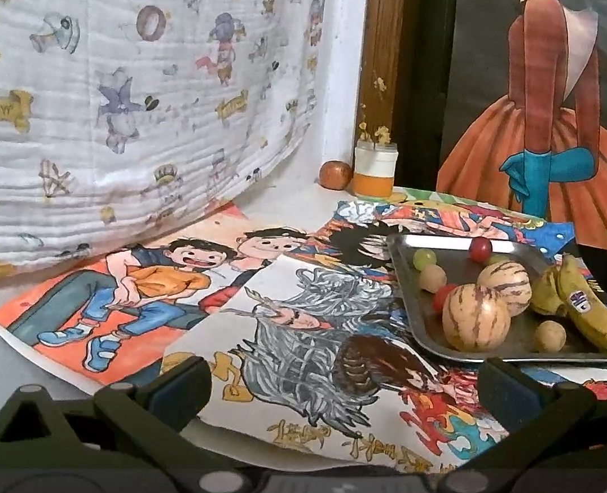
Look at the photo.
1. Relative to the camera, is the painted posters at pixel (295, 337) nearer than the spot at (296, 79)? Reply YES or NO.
YES.
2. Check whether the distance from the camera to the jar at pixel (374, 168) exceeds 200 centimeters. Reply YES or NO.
NO.
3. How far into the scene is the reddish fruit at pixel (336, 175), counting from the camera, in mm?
822 millimeters.
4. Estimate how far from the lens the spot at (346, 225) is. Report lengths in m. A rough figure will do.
0.59 meters.
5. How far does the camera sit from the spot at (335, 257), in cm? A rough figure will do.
46 centimeters.
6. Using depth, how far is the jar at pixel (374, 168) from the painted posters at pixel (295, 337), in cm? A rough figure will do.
53 centimeters.
